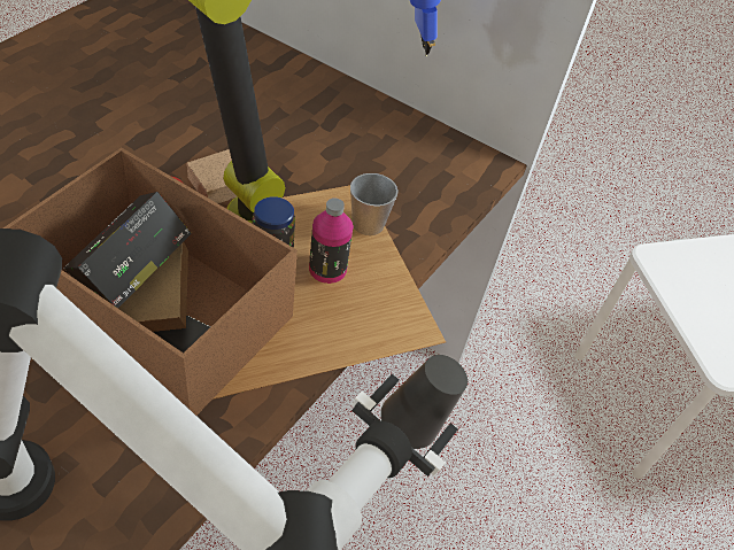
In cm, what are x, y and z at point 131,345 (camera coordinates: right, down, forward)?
(-34.8, 10.4, 109.5)

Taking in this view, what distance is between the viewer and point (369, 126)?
1.67 m

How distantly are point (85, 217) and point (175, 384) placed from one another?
38.1 cm

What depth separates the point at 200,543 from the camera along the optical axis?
177.4cm

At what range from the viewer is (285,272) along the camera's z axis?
1.18 meters

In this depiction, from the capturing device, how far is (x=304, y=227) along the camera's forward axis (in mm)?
1441

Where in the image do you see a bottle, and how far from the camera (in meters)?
[330, 243], 1.279 meters

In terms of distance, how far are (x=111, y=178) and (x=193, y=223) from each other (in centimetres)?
16.5

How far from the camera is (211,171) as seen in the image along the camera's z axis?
1.46 m

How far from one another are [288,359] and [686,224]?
76.97 inches

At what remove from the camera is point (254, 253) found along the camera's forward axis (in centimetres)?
123.3

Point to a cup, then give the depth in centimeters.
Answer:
(426, 400), 87.5 centimeters

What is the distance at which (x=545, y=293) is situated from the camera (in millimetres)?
2427

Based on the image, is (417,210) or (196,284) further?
(417,210)

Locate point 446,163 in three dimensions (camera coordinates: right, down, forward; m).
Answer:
(0.167, -0.236, 1.613)

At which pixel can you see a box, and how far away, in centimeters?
(129, 249), 116.8 centimeters

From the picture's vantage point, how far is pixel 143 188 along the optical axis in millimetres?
1310

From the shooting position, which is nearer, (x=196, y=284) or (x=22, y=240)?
(x=22, y=240)

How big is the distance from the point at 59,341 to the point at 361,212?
77.6 cm

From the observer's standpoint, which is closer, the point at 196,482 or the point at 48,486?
the point at 196,482
